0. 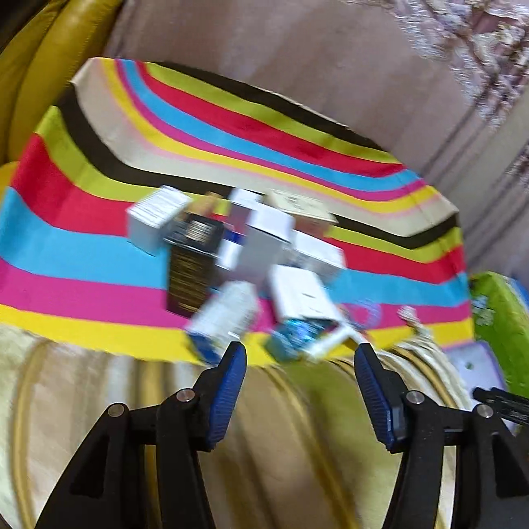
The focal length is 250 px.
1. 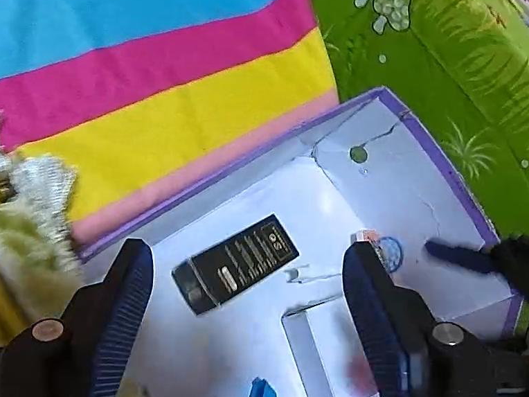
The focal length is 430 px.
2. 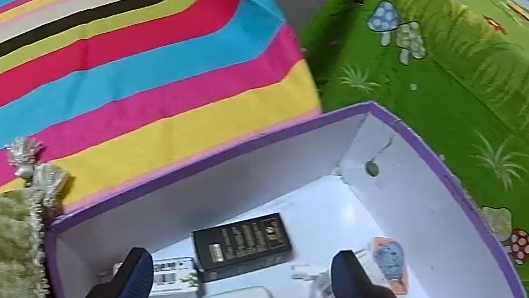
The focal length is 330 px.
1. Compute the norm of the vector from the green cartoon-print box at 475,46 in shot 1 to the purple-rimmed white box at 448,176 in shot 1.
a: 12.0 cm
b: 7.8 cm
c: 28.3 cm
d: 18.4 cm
d
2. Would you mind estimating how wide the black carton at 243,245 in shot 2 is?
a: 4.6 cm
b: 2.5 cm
a
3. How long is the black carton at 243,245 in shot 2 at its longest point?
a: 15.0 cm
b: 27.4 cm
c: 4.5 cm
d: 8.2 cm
d
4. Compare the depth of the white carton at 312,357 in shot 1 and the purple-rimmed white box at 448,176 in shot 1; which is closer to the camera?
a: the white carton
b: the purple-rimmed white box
a
